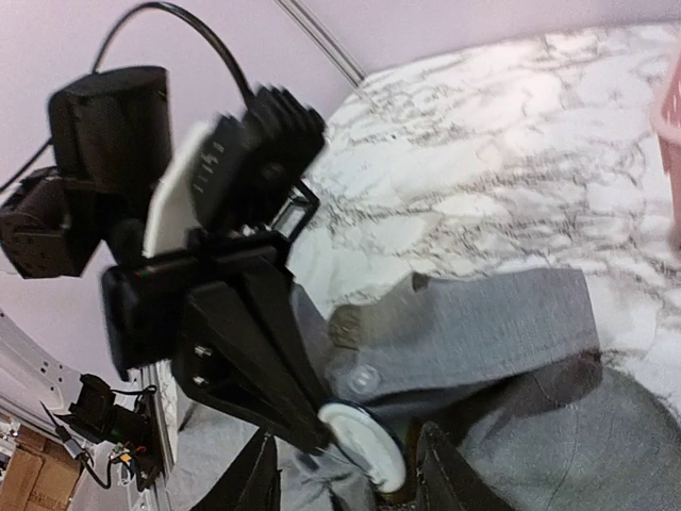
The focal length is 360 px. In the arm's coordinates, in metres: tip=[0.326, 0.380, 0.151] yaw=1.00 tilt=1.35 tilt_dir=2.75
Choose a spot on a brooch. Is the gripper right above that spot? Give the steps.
Brooch: pixel (363, 443)
Where the gripper would land: (394, 457)
Error right in the image ≈ -0.010 m
Error up in the image ≈ 0.008 m
Image right, in the arm's axes = (cos(yaw), sin(yaw)) = (cos(1.00), sin(1.00)) = (0.540, 0.841)
Image up, in the arm's axes = (-sin(yaw), cos(yaw)) = (-0.841, 0.540)
Move = error right × image right + error up × image up = -0.010 × (0.540, 0.841) + 0.008 × (-0.841, 0.540) = (-0.012, -0.004) m
New position = tip + move = (0.326, 0.380) + (-0.012, -0.004) = (0.314, 0.376) m
Distance to move = √((-0.012)² + (-0.004)²) = 0.013 m
Lined up (within 0.02 m)? 0.013 < 0.02, so yes
